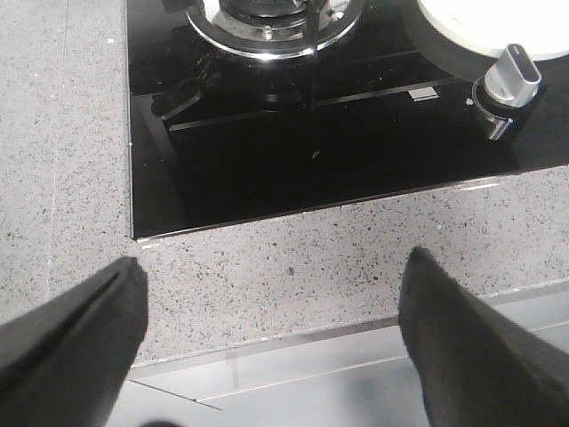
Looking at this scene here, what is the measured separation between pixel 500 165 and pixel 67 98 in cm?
36.4

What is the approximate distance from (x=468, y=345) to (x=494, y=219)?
26.4cm

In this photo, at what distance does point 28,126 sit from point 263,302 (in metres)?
0.25

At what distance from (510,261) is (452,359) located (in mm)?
249

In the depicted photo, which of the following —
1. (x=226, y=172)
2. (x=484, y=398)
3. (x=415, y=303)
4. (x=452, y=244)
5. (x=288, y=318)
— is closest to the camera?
(x=484, y=398)

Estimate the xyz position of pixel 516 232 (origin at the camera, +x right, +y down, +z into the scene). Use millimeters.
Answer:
(165, 28, 314)

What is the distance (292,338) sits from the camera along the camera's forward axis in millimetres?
287

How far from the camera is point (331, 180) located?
0.33 metres

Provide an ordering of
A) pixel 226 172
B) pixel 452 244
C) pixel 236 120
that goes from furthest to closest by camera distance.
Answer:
pixel 236 120 > pixel 226 172 > pixel 452 244

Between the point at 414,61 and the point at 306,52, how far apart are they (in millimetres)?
97

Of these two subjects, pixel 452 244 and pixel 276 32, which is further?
pixel 276 32

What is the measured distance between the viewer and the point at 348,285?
299 mm

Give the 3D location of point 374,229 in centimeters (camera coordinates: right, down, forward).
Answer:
(6.5, 2.6, 31.8)

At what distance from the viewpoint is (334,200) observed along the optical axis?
1.070 feet

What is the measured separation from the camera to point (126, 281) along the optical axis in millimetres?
95

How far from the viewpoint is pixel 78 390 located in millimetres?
78

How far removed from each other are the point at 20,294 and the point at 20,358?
0.28m

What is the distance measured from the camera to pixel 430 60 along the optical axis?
39.0cm

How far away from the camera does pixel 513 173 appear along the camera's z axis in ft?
1.10

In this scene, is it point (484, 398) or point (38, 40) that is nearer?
point (484, 398)

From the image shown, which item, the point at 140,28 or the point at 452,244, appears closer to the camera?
the point at 452,244

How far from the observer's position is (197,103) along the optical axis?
374 mm

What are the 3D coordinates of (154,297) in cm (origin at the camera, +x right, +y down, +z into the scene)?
(-8.9, 7.0, 29.7)
